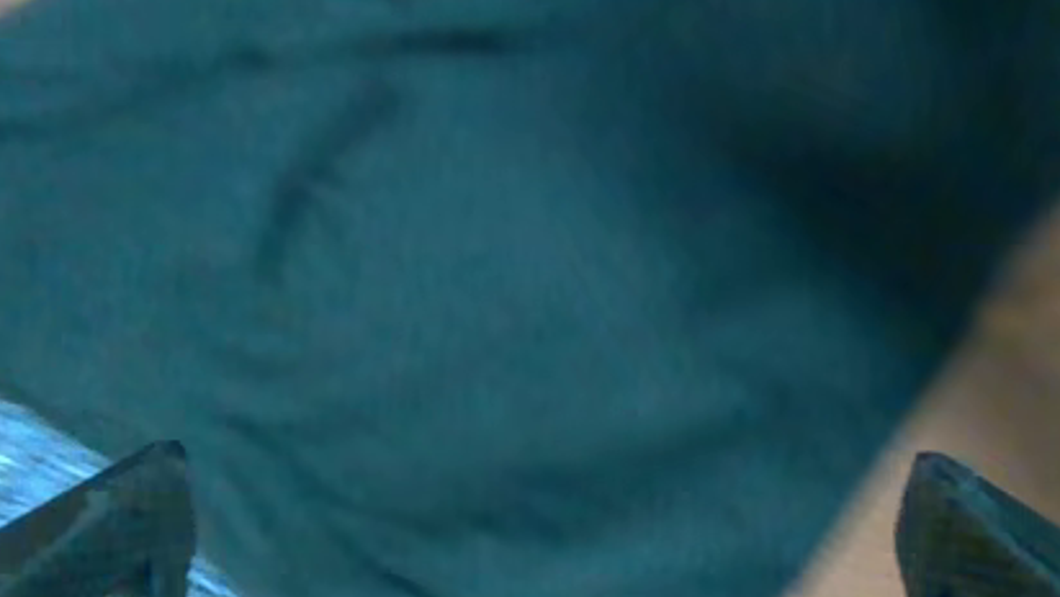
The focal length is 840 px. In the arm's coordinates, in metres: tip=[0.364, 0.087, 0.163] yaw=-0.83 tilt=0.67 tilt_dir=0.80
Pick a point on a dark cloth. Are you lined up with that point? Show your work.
Dark cloth: pixel (484, 191)
Where the gripper would land, going straight down: (573, 451)
Error right in the picture ≈ -0.029 m
Error up in the picture ≈ 0.082 m
Picture right, in the arm's axes = (cos(yaw), sin(yaw)) = (cos(-0.83), sin(-0.83)) = (0.675, -0.738)
Picture up, in the arm's axes = (-sin(yaw), cos(yaw)) = (0.738, 0.675)
Move = error right * picture right + error up * picture up = -0.029 * (0.675, -0.738) + 0.082 * (0.738, 0.675) = (0.041, 0.077) m
New position = tip + move = (0.364, 0.087) + (0.041, 0.077) = (0.405, 0.164) m
Length of the move = sqrt(0.041^2 + 0.077^2) = 0.087 m
Lined up (within 0.02 m)? 0.087 >= 0.02, so no
